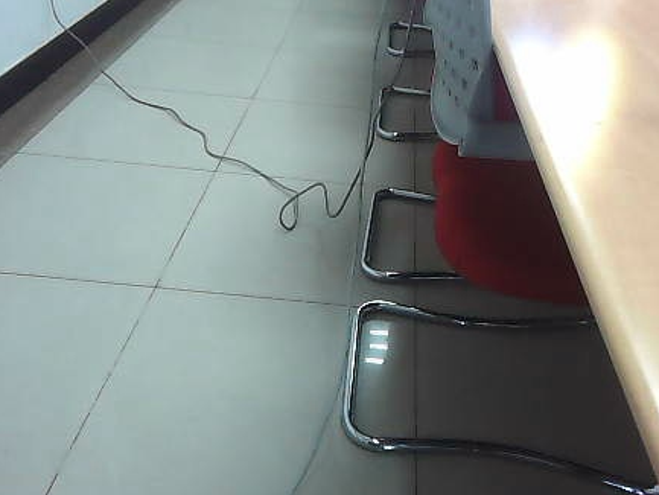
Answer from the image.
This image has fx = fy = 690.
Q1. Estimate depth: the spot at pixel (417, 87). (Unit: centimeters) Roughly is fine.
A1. 277 centimeters

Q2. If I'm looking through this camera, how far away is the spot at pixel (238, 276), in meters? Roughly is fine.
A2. 1.67 meters

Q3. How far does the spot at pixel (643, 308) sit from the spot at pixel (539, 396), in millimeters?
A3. 1077 millimeters

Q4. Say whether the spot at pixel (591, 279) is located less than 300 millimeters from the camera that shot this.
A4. No

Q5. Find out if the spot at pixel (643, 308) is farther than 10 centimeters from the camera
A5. Yes

